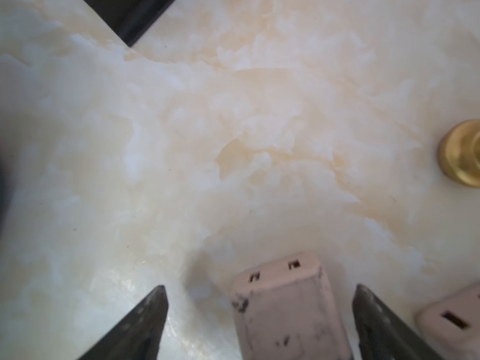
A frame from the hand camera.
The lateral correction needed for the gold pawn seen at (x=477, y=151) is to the right.
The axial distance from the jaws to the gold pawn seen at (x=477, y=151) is 2.7 cm.
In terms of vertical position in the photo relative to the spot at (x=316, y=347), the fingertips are further up.
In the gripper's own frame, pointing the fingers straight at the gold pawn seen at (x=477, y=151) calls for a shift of 9.3 cm to the right and 5.8 cm up.
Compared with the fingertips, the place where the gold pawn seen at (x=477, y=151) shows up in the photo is higher.
